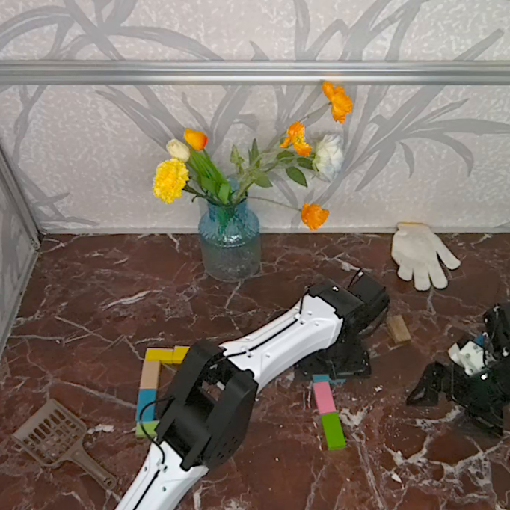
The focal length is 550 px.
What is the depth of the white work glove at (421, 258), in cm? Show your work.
Real size ≈ 16.9 cm
Opposite edges: (396, 230), (446, 286)
Size in the image = √((446 - 396)² + (286 - 230)²) = 75 px
Depth = focal length × real size / size in the image = 550 × 16.9 / 75 = 123.9 cm
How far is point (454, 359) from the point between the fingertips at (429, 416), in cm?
10.0
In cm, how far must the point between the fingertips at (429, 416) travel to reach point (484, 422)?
10.1
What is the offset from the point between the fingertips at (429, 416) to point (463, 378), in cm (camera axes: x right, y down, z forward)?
3.1, -7.3, -6.8
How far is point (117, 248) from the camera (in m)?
1.211
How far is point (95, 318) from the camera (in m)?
1.091
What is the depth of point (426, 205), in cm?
123.3
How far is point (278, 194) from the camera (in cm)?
120.7
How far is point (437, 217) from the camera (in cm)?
125.5
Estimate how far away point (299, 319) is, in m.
0.706
